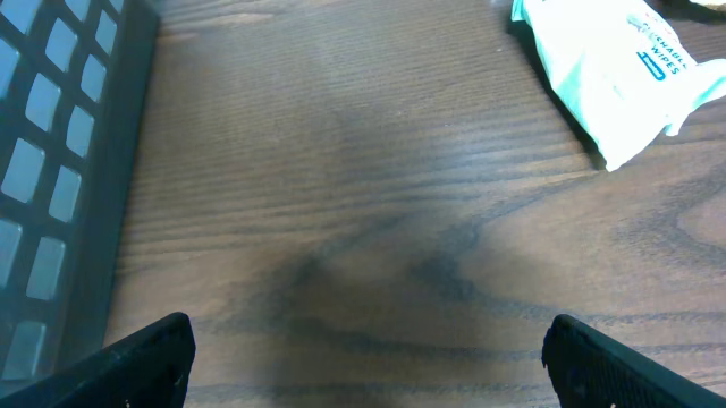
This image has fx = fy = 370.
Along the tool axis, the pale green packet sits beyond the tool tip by 4.8 inches.
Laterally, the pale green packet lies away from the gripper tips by 5.3 inches right.
